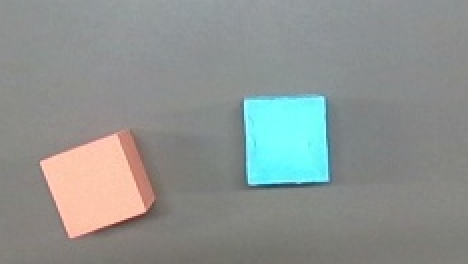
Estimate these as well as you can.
Measure the width of the sky-blue foam cube at (287, 129) from the image.
[a] 49 cm
[b] 24 cm
[c] 12 cm
[d] 6 cm
[d]
The block at (101, 185) less wide than 3.4 cm?
[a] No
[b] Yes
[a]
How far is the sky-blue foam cube at (287, 129) to the block at (101, 185)?
[a] 33 cm
[b] 21 cm
[c] 14 cm
[d] 9 cm
[c]
Distance of the block at (101, 185) from the lens?
[a] 81 cm
[b] 55 cm
[b]
How far back from the lens is the sky-blue foam cube at (287, 129)?
[a] 30 cm
[b] 55 cm
[c] 182 cm
[d] 100 cm
[b]
